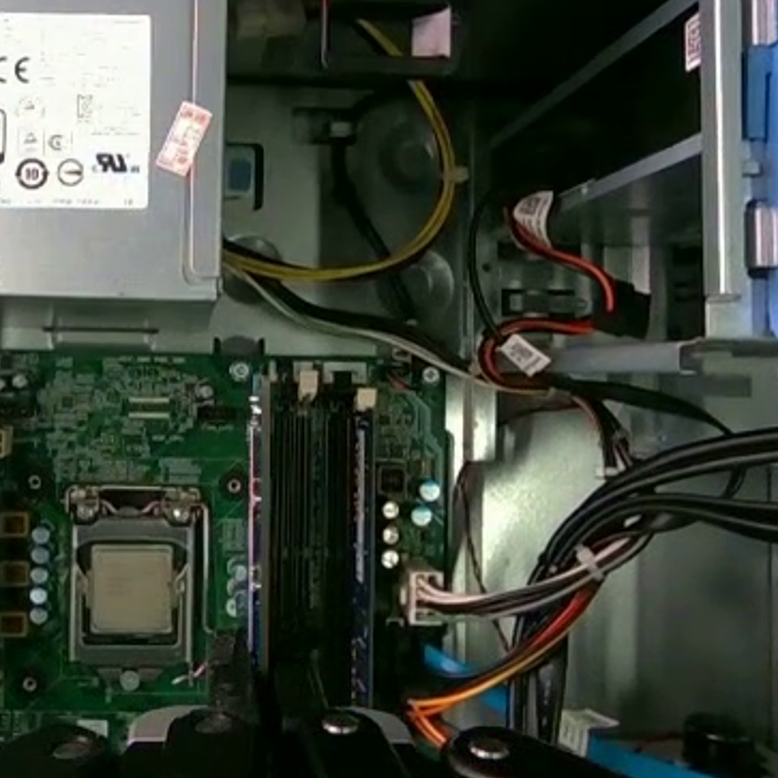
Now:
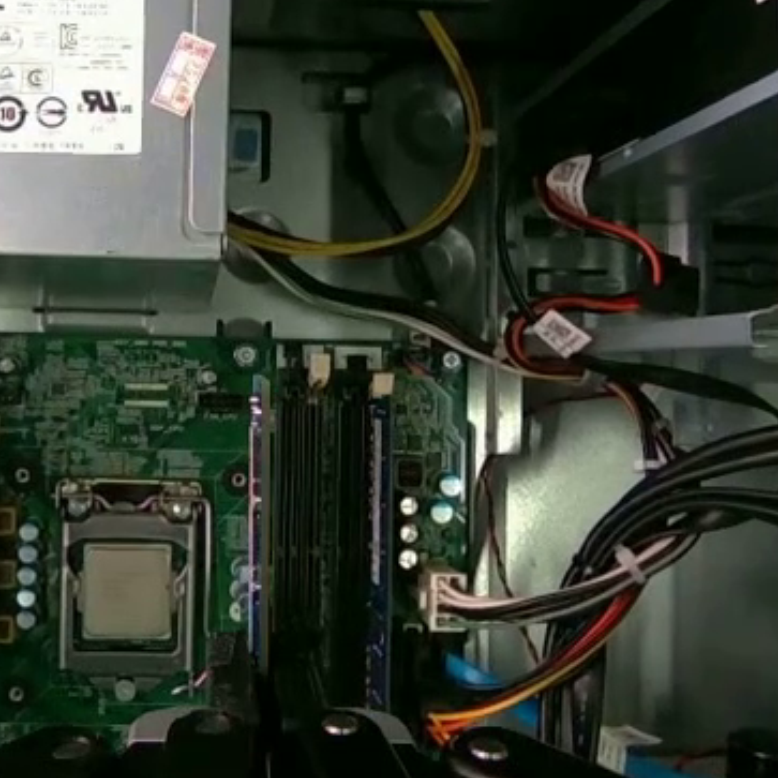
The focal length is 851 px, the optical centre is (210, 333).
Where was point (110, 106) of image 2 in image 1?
[121, 166]
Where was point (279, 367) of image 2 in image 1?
[271, 382]
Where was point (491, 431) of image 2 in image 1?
[468, 440]
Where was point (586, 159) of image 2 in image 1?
[548, 195]
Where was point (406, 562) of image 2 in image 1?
[388, 562]
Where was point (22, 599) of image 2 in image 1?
[35, 596]
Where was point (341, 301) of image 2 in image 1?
[329, 320]
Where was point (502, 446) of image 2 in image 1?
[477, 454]
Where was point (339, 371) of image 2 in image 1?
[327, 386]
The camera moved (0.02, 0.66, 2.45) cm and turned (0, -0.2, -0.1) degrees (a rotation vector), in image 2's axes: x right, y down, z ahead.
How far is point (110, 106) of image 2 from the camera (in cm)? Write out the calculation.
Match in image 1: (121, 166)
Lens distortion: small
Corrected for the turn = (121, 166) rotated by (0, 0.2, 0.1) degrees = (124, 166)
Disparity in y = 166 - 106 = 60 px
Pixels from centre = 166 - 333 = -167 px
Depth = (focal length * move down - pixels from centre * move ahead) / disparity = (851 * 0.66 - (-167) * 2.45) / 60 = (561.66 - (-409.15)) / 60 = 970.81 / 60 = 16.2 cm
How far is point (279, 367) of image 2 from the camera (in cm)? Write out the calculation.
Match in image 1: (271, 382)
Lens distortion: small
Corrected for the turn = (271, 382) rotated by (0, 0.2, 0.1) degrees = (274, 382)
Disparity in y = 382 - 367 = 15 px
Pixels from centre = 382 - 333 = 49 px
Depth = (focal length * move down - pixels from centre * move ahead) / disparity = (851 * 0.66 - 49 * 2.45) / 15 = (561.66 - 120.05) / 15 = 441.61 / 15 = 29.4 cm
